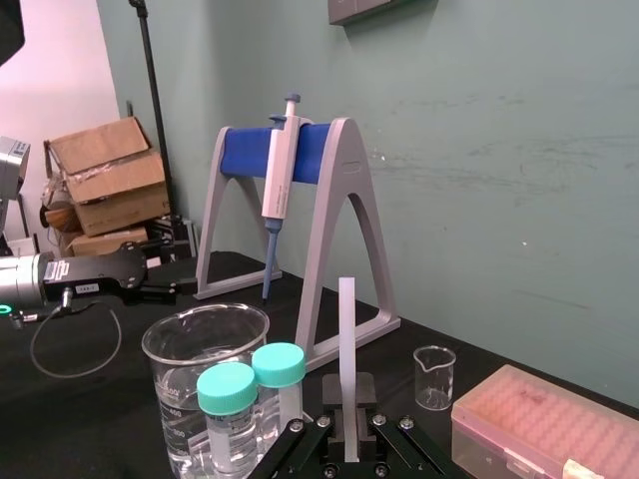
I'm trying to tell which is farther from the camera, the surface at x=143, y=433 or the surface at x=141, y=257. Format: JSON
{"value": "surface at x=141, y=257"}
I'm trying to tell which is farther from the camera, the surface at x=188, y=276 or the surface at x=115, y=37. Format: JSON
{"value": "surface at x=115, y=37"}
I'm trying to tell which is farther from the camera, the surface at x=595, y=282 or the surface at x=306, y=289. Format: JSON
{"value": "surface at x=595, y=282"}
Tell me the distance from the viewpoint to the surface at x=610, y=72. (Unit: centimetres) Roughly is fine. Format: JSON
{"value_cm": 53}
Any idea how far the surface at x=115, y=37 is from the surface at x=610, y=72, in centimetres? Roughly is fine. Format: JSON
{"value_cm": 230}
